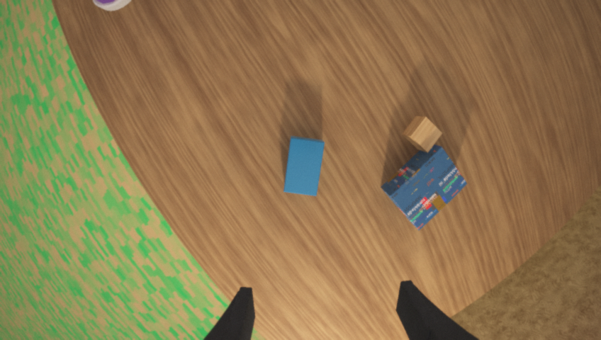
Depth to pixel (149,333), please. (Unit: mm) No need to be exact. Answer: 1505
How far is the block at pixel (303,166) from where the picture was taken? (Unit: mm) No need to be exact. Answer: 360
What's the distance to the cube at pixel (422,133) from the camera position? (Unit: mm) No need to be exact. Answer: 351
Estimate the camera's range to pixel (344,57). (Unit: mm) No need to be exact. Answer: 364
Depth reading at pixel (281,115)? (Unit: mm) No need to be exact. Answer: 378
